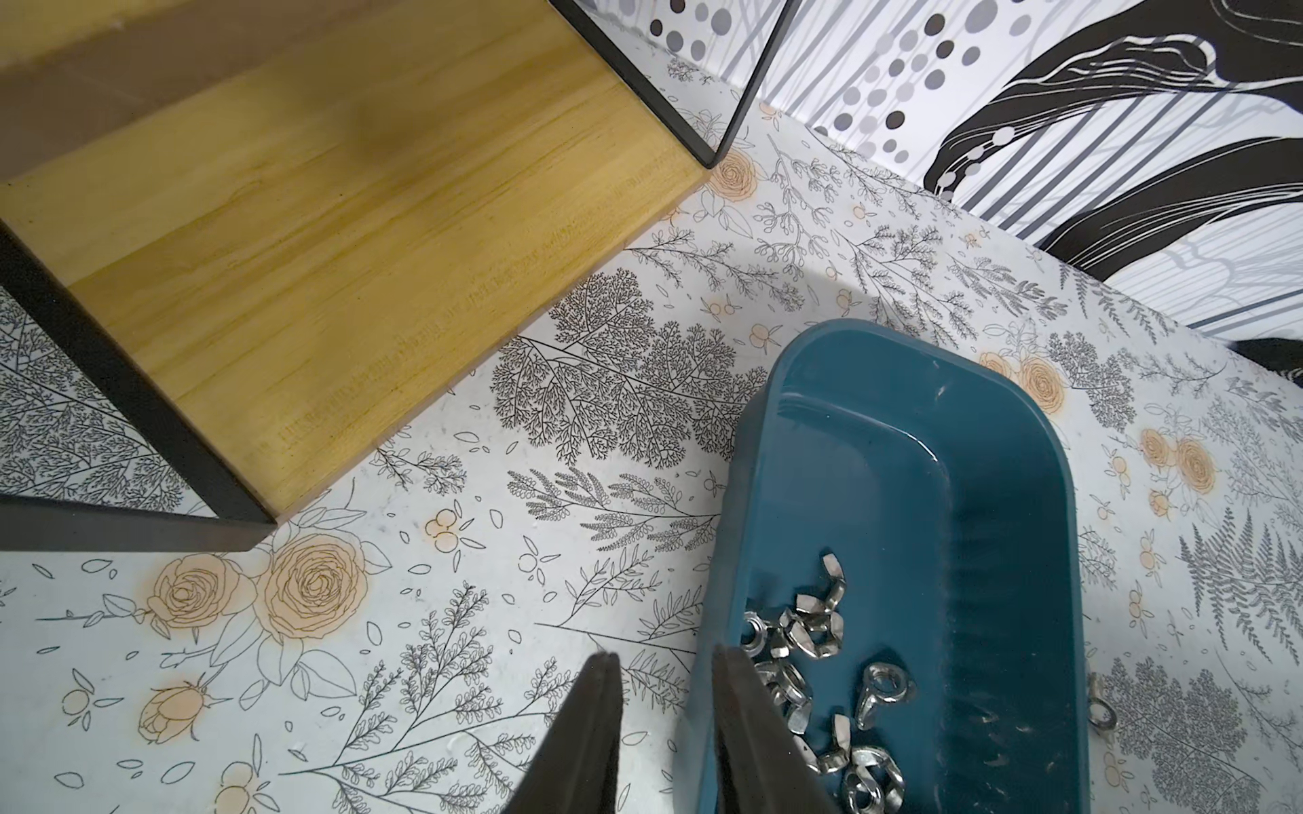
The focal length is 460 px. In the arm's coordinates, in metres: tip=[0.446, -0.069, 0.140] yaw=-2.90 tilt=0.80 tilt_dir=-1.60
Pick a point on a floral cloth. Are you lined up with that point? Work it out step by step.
Floral cloth: at (350, 668)
Spot straight below the gripper: (585, 605)
Offset right in the image ~ -0.093 m
Offset up in the image ~ -0.019 m
Image right, in the arm's axes = (cos(yaw), sin(yaw)) = (cos(-2.90), sin(-2.90)) = (-0.971, -0.239)
Image up, in the arm's axes = (-sin(yaw), cos(yaw)) = (0.239, -0.971)
Move = offset right * image right + offset up * image up = -0.093 * (-0.971, -0.239) + (-0.019) * (0.239, -0.971) = (0.086, 0.041) m
New position = tip + move = (0.446, -0.069) + (0.086, 0.041) = (0.532, -0.028) m
Distance to move = sqrt(0.086**2 + 0.041**2) = 0.095 m
Lined up (within 0.02 m)? 0.095 >= 0.02, so no
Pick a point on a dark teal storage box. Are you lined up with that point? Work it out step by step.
Dark teal storage box: at (902, 464)
Spot straight below the gripper: (585, 605)
Offset right in the image ~ 0.184 m
Offset up in the image ~ 0.069 m
Image right, in the arm's axes = (cos(yaw), sin(yaw)) = (cos(-2.90), sin(-2.90)) = (-0.971, -0.239)
Image up, in the arm's axes = (-sin(yaw), cos(yaw)) = (0.239, -0.971)
Move = offset right * image right + offset up * image up = 0.184 * (-0.971, -0.239) + 0.069 * (0.239, -0.971) = (-0.162, -0.111) m
New position = tip + move = (0.446, -0.069) + (-0.162, -0.111) = (0.284, -0.180) m
Distance to move = sqrt((-0.162)**2 + (-0.111)**2) = 0.196 m
Lined up (within 0.02 m)? 0.196 >= 0.02, so no
